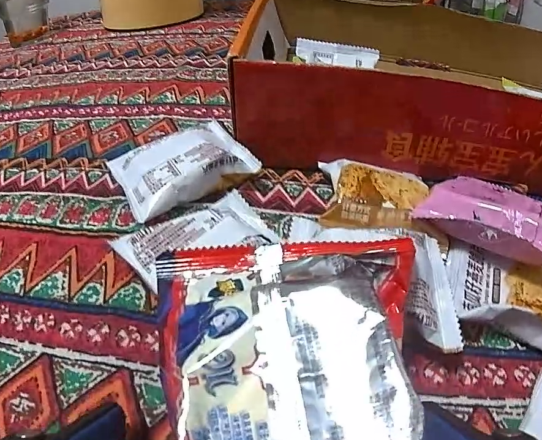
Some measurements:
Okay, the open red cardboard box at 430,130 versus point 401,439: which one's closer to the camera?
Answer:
point 401,439
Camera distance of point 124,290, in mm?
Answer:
202 millimetres
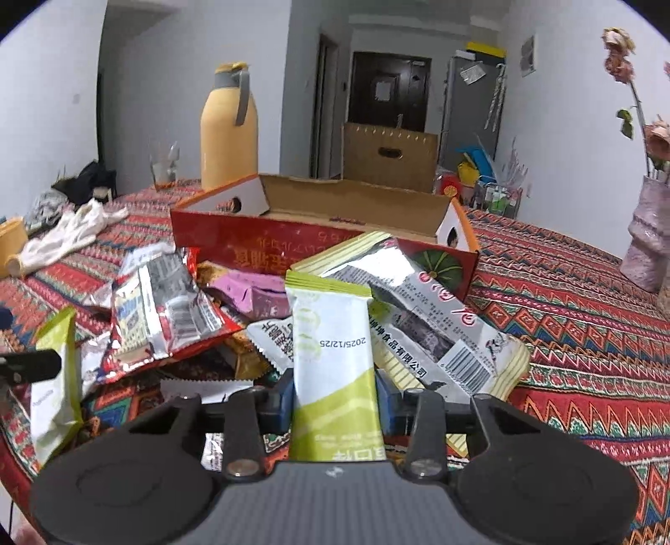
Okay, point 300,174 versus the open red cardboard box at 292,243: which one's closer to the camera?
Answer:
the open red cardboard box at 292,243
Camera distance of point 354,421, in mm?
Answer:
114 millimetres
